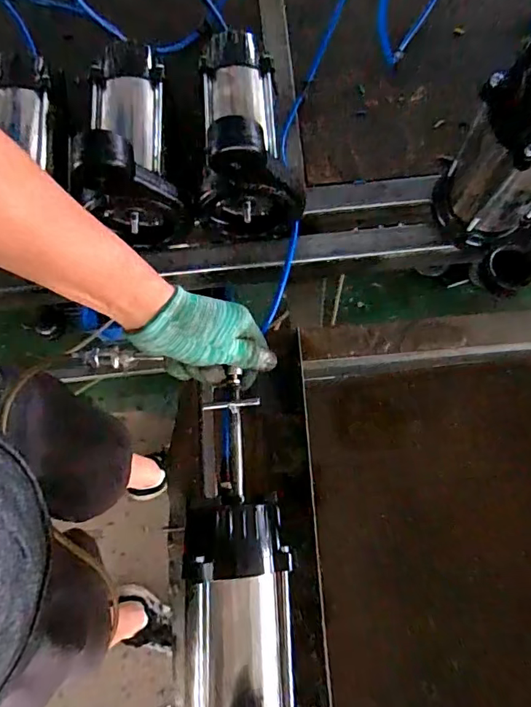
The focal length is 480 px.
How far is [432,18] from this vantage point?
657 mm

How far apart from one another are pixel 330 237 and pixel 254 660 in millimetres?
439

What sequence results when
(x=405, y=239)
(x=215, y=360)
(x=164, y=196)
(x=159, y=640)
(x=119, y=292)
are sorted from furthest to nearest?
(x=159, y=640)
(x=405, y=239)
(x=164, y=196)
(x=215, y=360)
(x=119, y=292)

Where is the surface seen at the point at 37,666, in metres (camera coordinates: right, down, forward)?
(-0.225, 0.311, 0.517)

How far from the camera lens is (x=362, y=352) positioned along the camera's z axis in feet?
1.769

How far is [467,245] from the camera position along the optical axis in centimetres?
54.7

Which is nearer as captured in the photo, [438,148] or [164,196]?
[164,196]

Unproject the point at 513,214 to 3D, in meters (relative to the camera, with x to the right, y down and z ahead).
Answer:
(0.270, -0.152, 0.497)

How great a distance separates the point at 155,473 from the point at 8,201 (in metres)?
0.918

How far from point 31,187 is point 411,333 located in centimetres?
39.6

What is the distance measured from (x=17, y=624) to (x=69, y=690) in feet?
3.330

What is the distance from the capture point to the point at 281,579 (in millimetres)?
424

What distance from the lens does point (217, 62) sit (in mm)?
551

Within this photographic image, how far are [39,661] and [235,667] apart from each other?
23.0 cm

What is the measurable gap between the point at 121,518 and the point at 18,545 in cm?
93.3

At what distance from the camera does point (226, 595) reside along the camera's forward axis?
0.420m

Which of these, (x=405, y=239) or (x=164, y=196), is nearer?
(x=164, y=196)

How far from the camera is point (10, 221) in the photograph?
1.160 feet

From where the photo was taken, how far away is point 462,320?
0.541m

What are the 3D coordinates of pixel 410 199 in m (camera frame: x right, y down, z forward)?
(0.184, -0.195, 0.586)

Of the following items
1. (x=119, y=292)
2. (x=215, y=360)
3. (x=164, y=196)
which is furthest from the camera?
(x=164, y=196)

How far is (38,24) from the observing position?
0.688 meters

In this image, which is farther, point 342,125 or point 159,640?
point 159,640
